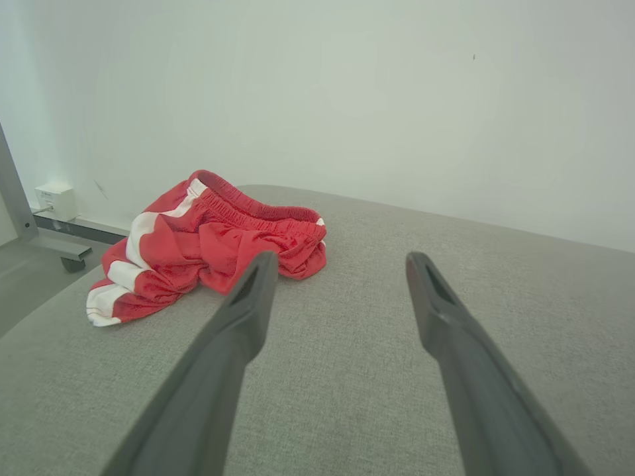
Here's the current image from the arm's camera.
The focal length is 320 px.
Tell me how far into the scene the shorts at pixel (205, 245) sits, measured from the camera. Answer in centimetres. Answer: about 28.1 centimetres
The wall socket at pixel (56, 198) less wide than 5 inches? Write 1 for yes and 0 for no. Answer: 1
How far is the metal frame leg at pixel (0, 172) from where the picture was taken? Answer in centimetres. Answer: about 66.5 centimetres
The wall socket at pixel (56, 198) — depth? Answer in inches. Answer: about 32.9 inches
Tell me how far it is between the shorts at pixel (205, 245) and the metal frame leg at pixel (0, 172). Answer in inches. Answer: about 29.3 inches
